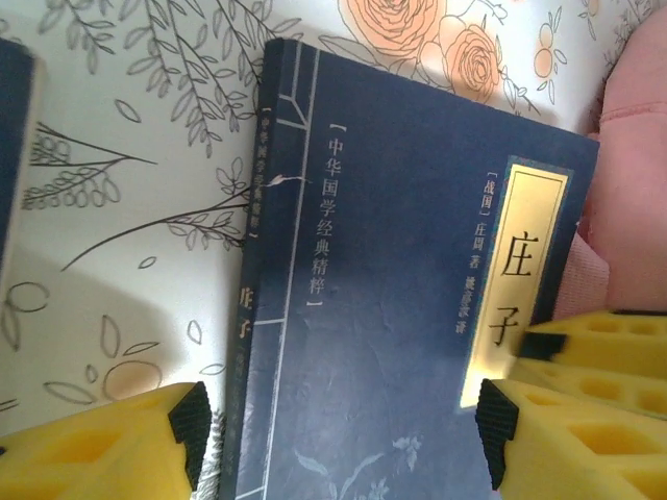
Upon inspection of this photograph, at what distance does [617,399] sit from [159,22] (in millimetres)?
153

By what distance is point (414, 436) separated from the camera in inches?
5.62

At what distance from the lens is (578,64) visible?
17.7 centimetres

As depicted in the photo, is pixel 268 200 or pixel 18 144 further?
pixel 268 200

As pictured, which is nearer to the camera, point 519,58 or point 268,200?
point 268,200

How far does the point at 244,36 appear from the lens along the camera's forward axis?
0.097 m

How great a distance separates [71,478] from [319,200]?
0.237 ft

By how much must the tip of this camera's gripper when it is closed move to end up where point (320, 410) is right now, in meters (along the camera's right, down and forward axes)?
(-0.007, 0.012, 0.024)

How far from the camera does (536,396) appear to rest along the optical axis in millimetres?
81

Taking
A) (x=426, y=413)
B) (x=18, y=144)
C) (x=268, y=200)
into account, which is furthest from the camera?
(x=426, y=413)

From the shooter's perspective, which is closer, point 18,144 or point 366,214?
point 18,144

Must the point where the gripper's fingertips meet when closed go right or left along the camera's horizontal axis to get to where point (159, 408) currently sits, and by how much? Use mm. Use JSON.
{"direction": "left", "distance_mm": 35}

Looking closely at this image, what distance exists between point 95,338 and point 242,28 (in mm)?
80

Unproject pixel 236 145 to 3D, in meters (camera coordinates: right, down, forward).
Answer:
(-0.025, -0.026, 0.101)

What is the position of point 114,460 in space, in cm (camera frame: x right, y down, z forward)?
(-3.3, 3.2, 6.0)

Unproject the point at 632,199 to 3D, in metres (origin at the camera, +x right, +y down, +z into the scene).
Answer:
(0.114, -0.020, 0.155)

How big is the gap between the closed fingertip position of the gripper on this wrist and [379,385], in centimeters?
3.7

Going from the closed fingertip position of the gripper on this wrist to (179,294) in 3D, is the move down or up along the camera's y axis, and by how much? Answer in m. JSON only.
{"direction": "up", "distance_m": 0.024}

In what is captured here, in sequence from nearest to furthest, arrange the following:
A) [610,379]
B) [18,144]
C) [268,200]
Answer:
[18,144] < [268,200] < [610,379]

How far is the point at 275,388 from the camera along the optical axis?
108 mm

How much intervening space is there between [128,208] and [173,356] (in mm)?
39

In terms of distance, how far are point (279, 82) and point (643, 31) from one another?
0.195 metres

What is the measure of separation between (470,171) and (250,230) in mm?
73

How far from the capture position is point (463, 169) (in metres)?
0.127

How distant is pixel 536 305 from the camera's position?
164 mm

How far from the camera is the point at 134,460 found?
0.063 metres

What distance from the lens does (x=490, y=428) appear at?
0.088 m
